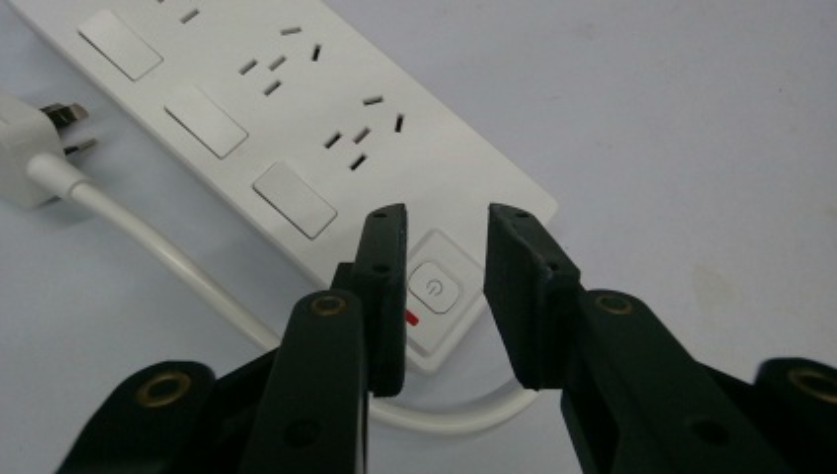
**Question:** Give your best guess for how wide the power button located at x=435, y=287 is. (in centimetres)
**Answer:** 1.3

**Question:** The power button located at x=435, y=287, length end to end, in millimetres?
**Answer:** 18

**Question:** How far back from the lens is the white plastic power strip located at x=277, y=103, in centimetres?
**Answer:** 16.3

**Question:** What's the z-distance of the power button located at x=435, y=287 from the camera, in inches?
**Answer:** 6.0

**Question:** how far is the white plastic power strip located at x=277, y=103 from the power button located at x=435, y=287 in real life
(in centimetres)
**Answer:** 9.1

